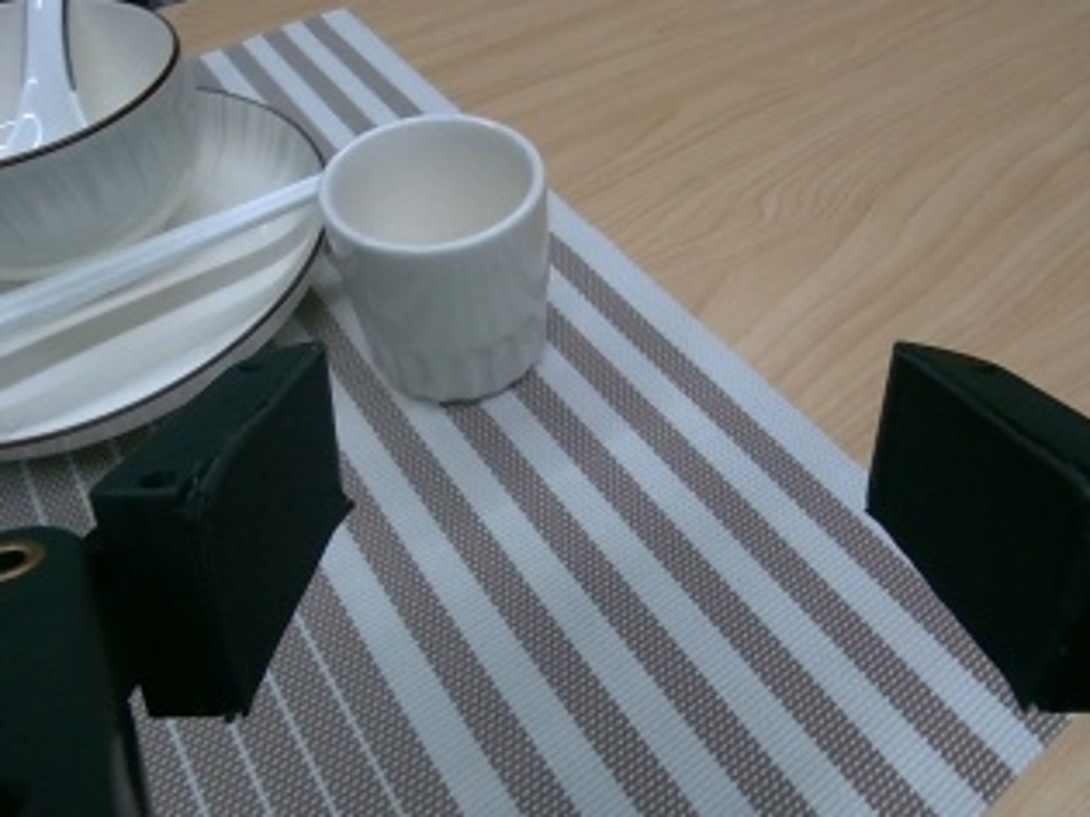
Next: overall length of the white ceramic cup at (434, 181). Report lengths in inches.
3 inches.
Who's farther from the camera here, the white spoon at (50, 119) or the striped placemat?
The white spoon.
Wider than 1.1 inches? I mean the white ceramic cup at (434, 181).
Yes.
